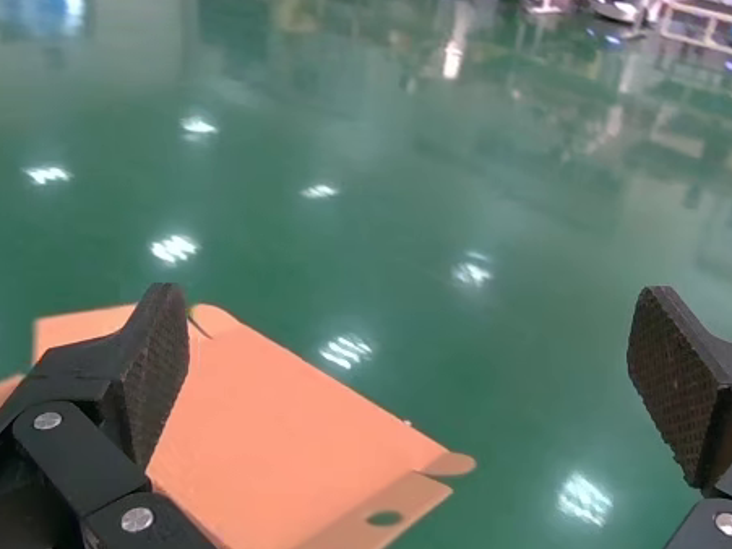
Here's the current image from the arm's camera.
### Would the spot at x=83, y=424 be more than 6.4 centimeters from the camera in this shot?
yes

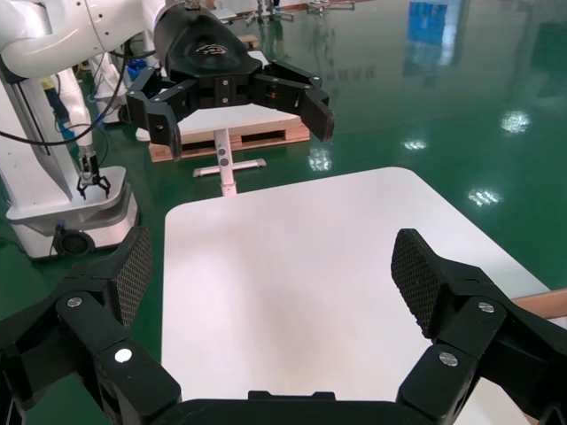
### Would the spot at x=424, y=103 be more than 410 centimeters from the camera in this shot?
no

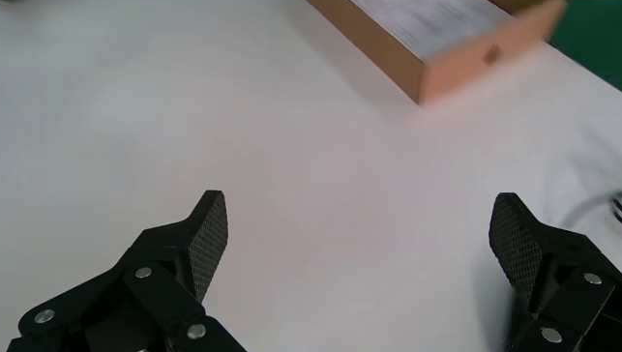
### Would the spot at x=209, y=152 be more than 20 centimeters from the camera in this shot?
yes

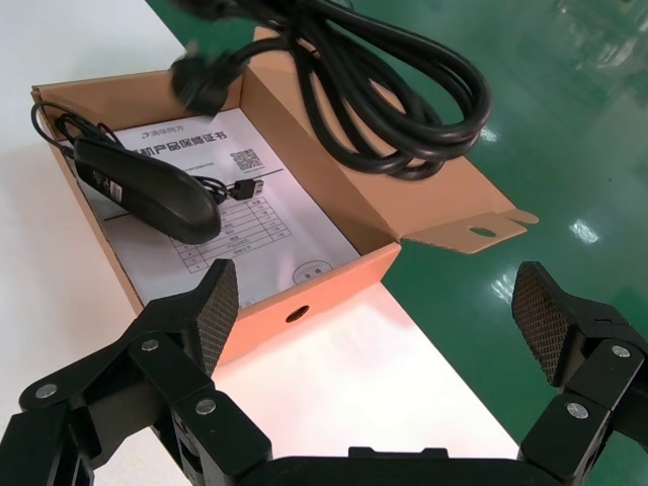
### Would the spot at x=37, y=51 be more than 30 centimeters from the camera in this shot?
yes

